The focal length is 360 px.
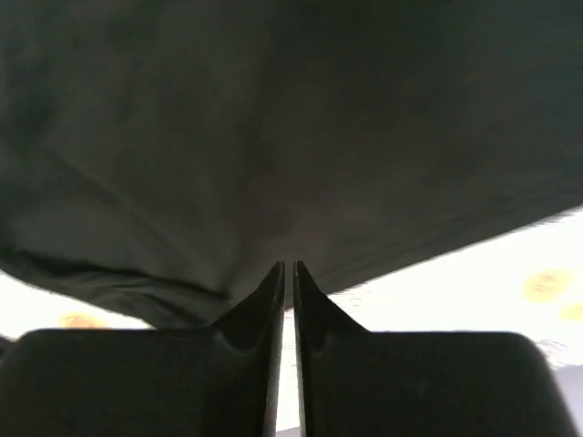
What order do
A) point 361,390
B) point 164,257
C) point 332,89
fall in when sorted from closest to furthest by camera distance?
point 361,390 < point 332,89 < point 164,257

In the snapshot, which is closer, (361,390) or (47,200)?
(361,390)

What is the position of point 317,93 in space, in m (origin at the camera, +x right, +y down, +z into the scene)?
(0.010, -0.050, 0.138)

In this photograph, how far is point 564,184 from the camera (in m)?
0.161

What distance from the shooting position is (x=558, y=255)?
0.191 m

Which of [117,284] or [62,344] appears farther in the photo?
[117,284]

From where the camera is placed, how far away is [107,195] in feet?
0.569

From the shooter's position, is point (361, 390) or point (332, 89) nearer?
point (361, 390)

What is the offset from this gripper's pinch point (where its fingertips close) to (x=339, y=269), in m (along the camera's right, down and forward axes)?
(0.028, 0.007, 0.053)

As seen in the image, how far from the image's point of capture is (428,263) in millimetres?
198

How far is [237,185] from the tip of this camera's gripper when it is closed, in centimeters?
4.7

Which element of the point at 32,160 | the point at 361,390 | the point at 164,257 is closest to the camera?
the point at 361,390

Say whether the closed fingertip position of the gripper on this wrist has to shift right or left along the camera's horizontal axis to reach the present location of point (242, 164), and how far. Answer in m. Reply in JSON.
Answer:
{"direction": "left", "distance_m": 0.020}

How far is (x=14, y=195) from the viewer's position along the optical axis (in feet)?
0.571

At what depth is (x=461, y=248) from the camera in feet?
0.622

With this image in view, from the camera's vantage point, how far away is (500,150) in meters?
0.151

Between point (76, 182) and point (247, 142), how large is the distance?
87 millimetres

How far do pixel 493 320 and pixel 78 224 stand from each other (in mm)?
255

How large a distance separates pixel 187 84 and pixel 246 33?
0.030m

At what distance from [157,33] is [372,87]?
0.264 ft

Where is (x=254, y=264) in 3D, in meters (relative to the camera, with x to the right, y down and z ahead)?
(-0.021, 0.024, 0.204)

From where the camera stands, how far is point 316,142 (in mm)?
151

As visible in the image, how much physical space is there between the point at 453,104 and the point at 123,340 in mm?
144

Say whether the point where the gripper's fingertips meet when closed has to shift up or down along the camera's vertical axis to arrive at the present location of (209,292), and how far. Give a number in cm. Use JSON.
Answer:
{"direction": "down", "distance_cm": 2.4}

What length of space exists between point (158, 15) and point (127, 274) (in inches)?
5.75

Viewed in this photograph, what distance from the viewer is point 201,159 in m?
0.159

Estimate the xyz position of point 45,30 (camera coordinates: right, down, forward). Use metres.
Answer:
(-0.087, -0.068, 0.125)
